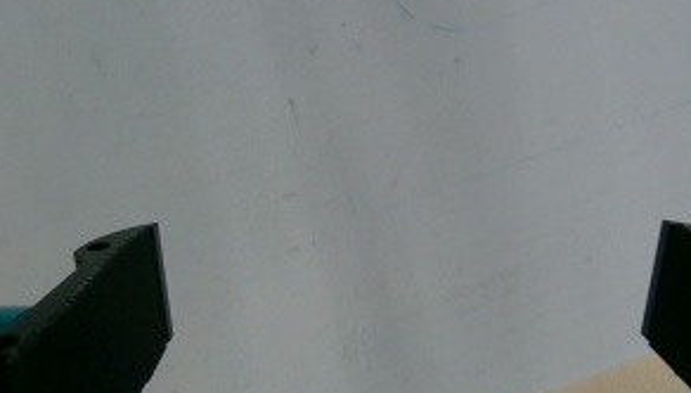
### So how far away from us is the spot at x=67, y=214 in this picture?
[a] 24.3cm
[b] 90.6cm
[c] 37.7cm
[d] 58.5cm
a

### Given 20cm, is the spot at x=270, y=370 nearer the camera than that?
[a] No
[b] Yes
a

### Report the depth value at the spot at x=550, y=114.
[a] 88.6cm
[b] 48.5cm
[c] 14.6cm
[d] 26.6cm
d

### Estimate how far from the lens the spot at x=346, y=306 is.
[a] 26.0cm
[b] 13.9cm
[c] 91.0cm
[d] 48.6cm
a

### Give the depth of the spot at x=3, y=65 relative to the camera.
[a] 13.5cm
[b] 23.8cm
b

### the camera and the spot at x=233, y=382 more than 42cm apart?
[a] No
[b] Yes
a

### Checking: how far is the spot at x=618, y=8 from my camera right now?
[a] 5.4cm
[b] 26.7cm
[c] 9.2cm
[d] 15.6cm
b

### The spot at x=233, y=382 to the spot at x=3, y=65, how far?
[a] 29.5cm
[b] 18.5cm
b

